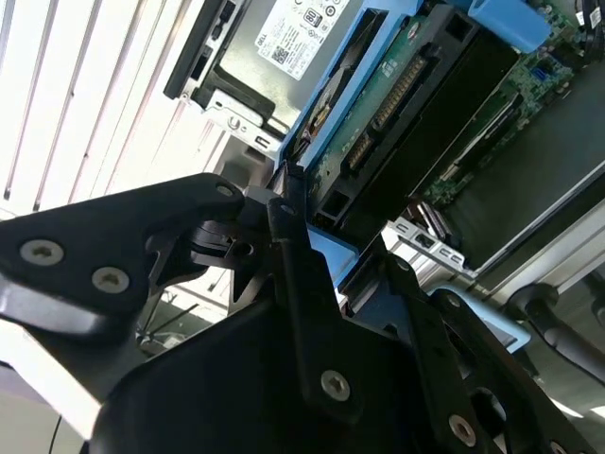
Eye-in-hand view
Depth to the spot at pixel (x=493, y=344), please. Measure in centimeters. 10.8
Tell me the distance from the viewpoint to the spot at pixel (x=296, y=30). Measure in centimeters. 27.1
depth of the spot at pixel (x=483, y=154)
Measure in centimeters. 46.7
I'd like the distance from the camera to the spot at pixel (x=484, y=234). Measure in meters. 0.413
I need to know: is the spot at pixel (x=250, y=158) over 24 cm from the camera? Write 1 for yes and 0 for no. 1
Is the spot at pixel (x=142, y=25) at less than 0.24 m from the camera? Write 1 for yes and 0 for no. 0
